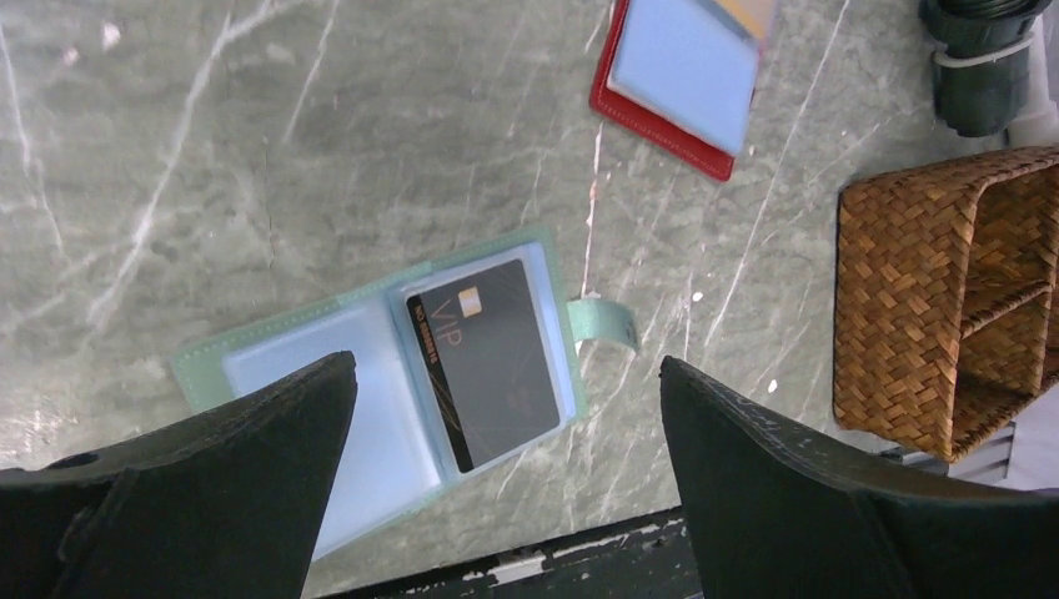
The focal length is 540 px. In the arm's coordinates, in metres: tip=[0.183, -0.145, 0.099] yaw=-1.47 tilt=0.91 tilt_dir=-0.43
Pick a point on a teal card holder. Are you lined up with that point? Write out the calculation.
Teal card holder: at (375, 374)
Going straight down, the gripper lands at: (402, 321)
Gap right in the image ≈ -0.010 m
Gap up in the image ≈ -0.022 m
Image right, in the arm's axes = (cos(yaw), sin(yaw)) = (cos(-1.47), sin(-1.47)) = (0.101, -0.995)
Image up, in the arm's axes = (-sin(yaw), cos(yaw)) = (0.995, 0.101)
Move = gap right × image right + gap up × image up = -0.010 × (0.101, -0.995) + (-0.022) × (0.995, 0.101) = (-0.023, 0.008) m
New position = tip + move = (0.183, -0.145) + (-0.023, 0.008) = (0.160, -0.137) m
Distance to move = √((-0.023)² + 0.008²) = 0.024 m
Lined up (within 0.02 m)? 0.024 ≥ 0.02, so no
